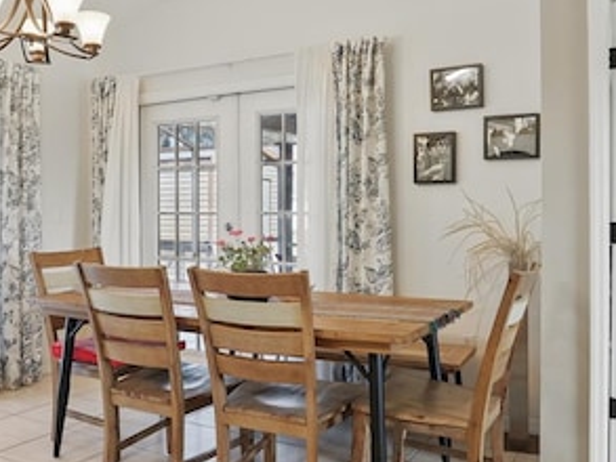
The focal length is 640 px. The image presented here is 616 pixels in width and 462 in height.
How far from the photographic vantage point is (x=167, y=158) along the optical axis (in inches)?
185

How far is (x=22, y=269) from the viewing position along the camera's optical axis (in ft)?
13.8

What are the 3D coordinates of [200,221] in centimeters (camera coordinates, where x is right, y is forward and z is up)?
(-77, 455, 7)

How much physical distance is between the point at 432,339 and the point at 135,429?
1.76 metres

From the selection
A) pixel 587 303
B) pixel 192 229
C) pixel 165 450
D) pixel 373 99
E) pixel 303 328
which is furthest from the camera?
pixel 192 229

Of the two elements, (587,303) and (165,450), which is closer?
(587,303)

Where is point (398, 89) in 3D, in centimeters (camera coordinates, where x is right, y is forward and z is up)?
(52, 372, 83)

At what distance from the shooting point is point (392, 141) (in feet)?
12.3

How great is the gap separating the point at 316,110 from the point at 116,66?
185cm

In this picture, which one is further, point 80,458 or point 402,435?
point 80,458

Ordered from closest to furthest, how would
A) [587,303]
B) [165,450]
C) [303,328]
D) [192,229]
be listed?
[303,328] < [587,303] < [165,450] < [192,229]

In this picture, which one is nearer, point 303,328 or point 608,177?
point 303,328

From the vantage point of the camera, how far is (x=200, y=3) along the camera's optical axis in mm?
4410

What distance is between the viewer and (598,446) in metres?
2.60

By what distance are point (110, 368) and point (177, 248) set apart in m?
1.98

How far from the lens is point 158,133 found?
4.72 metres

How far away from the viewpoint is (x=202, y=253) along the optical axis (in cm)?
455

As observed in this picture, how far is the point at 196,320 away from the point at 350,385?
0.67 m

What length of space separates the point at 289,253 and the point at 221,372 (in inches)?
73.3

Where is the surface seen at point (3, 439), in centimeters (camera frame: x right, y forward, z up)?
(-157, 325, -107)

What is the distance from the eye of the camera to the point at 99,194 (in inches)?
186

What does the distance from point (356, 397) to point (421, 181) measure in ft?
5.25

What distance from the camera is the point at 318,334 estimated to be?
2.23 meters
